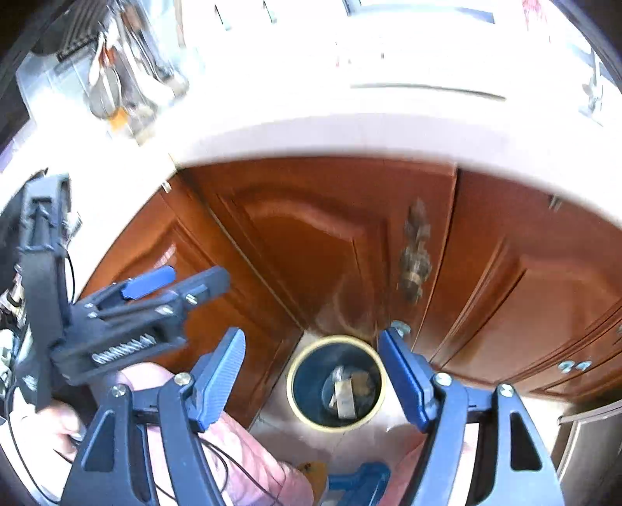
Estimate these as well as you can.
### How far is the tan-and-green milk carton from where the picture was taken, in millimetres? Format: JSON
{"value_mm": null}

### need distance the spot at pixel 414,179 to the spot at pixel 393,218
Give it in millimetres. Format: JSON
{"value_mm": 49}

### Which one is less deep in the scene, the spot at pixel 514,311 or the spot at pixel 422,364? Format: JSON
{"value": "spot at pixel 422,364"}

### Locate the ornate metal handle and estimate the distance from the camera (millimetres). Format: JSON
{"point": [416, 257], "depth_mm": 212}

